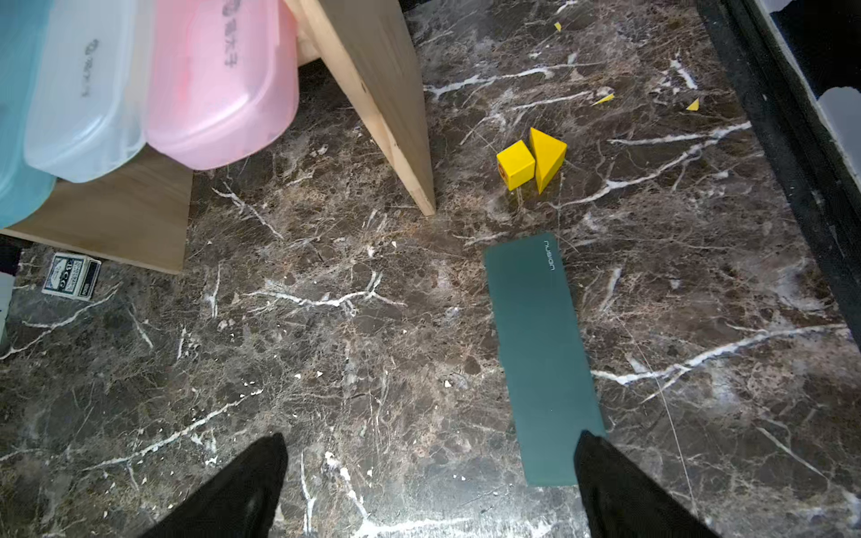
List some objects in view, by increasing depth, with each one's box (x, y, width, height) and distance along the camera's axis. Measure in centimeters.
1. pink plastic container: [146, 0, 152, 169]; 13.1 cm
2. clear white plastic container: [24, 0, 131, 182]; 15.6 cm
3. dark green rectangular box: [484, 233, 121, 253]; 26.2 cm
4. yellow triangular block: [530, 128, 37, 66]; 29.5 cm
5. yellow cube block: [497, 140, 39, 51]; 30.3 cm
6. wooden shelf: [0, 146, 193, 128]; 39.6 cm

